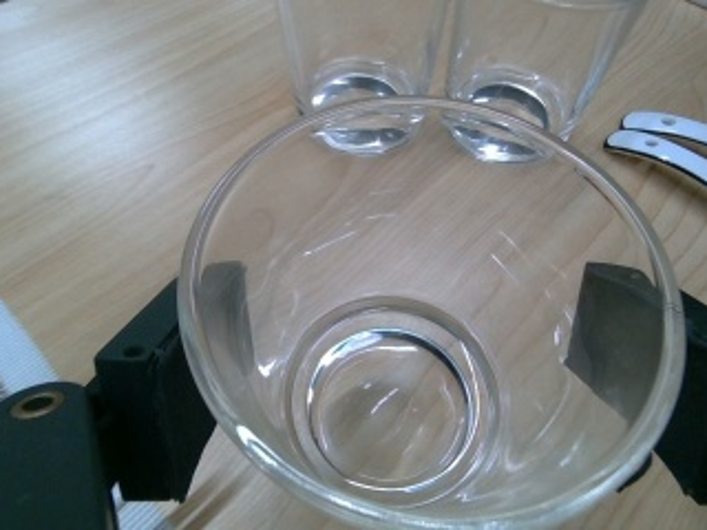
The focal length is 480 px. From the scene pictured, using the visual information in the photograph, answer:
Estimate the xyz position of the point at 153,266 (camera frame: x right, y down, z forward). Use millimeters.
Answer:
(-82, 0, 198)

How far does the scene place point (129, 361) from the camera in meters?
0.07

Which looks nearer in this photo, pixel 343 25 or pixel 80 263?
pixel 343 25

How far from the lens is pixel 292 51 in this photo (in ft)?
0.67

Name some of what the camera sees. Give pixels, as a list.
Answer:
- clear glass (431,316)

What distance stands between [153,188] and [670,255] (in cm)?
23.2

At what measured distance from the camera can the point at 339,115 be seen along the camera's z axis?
93mm

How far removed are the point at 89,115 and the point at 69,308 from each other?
11.4cm

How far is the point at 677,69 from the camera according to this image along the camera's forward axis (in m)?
0.28

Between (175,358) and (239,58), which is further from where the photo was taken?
(239,58)

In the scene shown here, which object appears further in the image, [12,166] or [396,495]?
[12,166]

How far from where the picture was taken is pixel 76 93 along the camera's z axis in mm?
257

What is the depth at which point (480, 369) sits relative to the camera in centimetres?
12.2

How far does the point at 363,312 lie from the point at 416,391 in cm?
2.6

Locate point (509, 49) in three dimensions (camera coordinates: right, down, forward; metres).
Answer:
(0.057, -0.078, 0.171)

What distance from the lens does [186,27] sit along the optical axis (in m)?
0.29

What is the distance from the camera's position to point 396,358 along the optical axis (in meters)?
0.13

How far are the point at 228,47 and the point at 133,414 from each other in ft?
0.86
